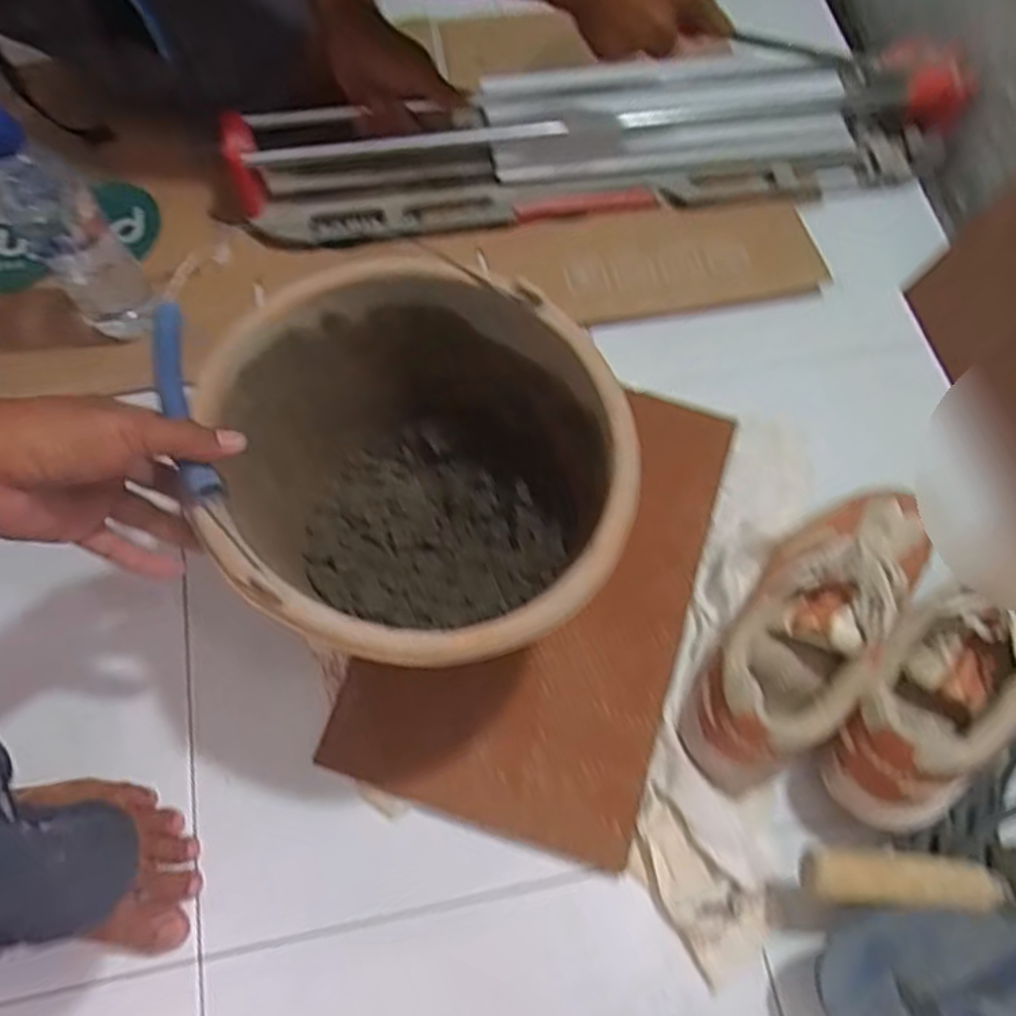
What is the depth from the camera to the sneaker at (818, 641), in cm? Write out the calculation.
Opposite edges: (899, 491), (717, 786)
Physical size across the view ≈ 26.8 cm
Size in the image = √((899 − 717)² + (786 − 491)²) = 347 px
Focal length ≈ 780 px
Depth = focal length × physical size ÷ size in the image = 780 × 26.8 ÷ 347 = 60.2 cm
